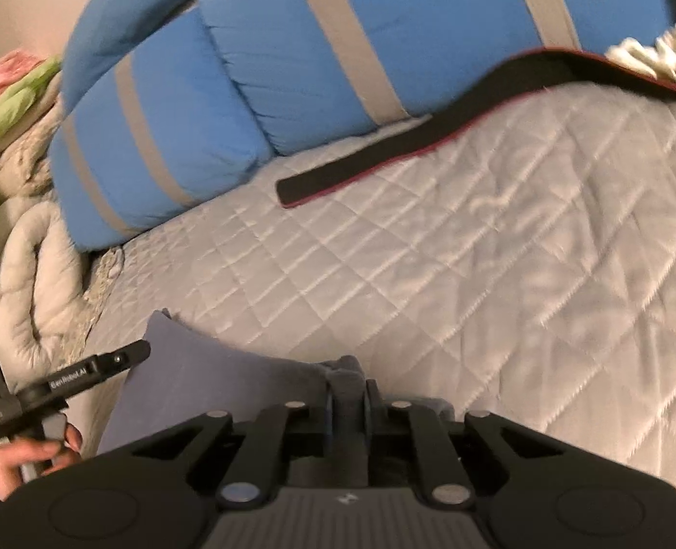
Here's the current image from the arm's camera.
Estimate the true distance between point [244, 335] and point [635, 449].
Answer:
about 31 centimeters
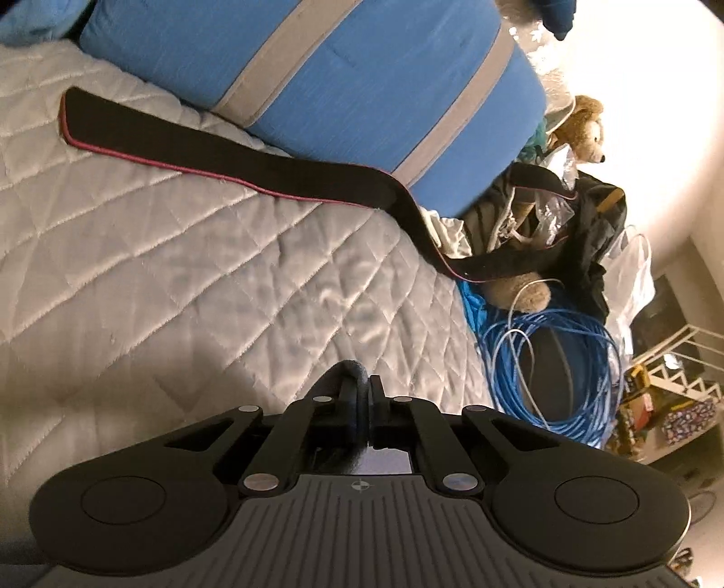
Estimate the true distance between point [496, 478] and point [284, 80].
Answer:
about 32 centimeters
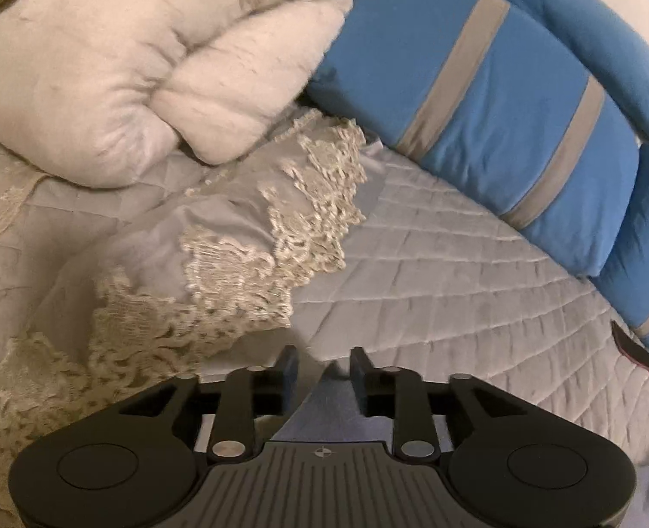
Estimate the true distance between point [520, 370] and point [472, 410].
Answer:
about 25 centimeters
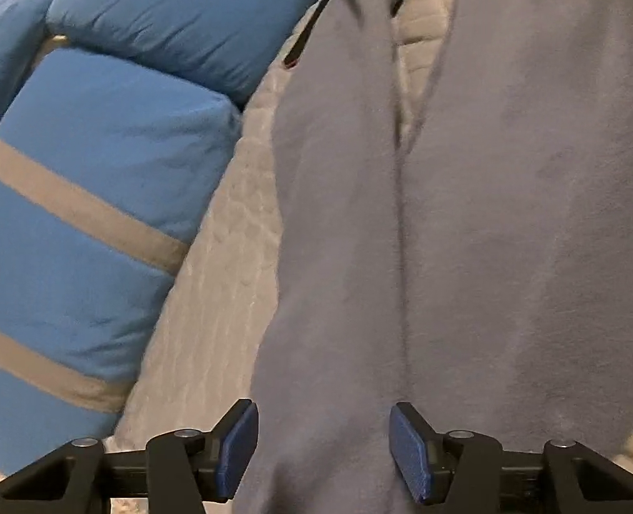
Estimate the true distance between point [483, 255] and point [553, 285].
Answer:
about 3 centimeters
